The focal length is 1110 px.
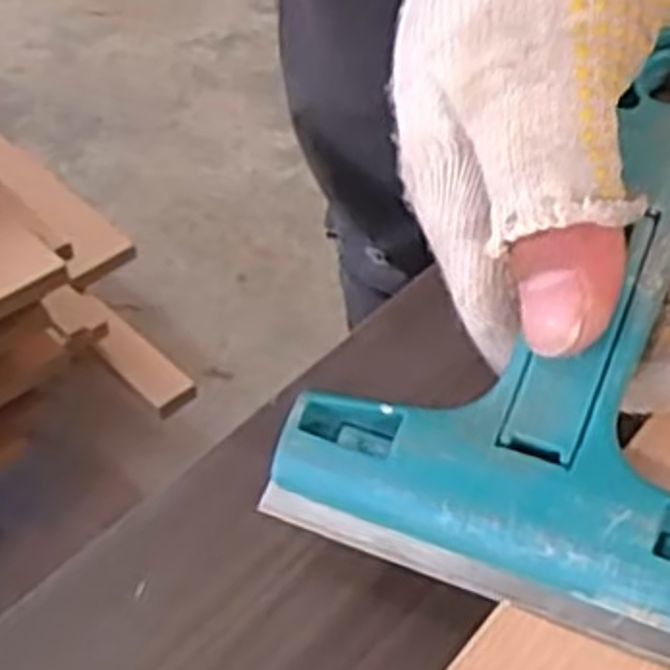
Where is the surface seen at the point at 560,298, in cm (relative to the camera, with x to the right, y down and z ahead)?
(4.6, -0.7, 22.5)

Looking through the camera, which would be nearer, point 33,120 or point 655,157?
point 655,157

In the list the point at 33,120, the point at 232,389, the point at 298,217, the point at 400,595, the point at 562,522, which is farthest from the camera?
the point at 33,120

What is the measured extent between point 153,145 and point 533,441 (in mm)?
1271

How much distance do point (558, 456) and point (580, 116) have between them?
6.9 cm

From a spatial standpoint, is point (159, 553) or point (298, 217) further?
point (298, 217)

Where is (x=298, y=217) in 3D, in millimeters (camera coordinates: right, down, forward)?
(-44, -140, 1321)

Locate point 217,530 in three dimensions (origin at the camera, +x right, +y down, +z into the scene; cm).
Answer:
(-2.6, 4.3, 25.5)

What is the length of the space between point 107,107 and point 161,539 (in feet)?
4.345

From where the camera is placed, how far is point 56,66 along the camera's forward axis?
5.220 feet

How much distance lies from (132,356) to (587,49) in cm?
79.4

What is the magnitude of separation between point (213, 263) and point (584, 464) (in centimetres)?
108.5

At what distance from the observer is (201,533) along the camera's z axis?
255 mm

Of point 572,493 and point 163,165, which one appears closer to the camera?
point 572,493

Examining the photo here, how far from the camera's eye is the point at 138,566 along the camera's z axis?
25.0 centimetres

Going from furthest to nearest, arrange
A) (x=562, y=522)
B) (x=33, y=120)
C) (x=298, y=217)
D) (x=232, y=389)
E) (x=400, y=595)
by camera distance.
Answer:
(x=33, y=120) > (x=298, y=217) > (x=232, y=389) > (x=400, y=595) > (x=562, y=522)

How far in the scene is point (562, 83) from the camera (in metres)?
0.220

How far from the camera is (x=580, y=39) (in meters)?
0.219

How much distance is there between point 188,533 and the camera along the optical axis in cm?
25.5

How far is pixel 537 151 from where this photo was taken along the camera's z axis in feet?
0.729

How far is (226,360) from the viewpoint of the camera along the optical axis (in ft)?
3.860

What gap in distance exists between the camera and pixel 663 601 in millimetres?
209

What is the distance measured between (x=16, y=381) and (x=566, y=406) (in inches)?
28.18
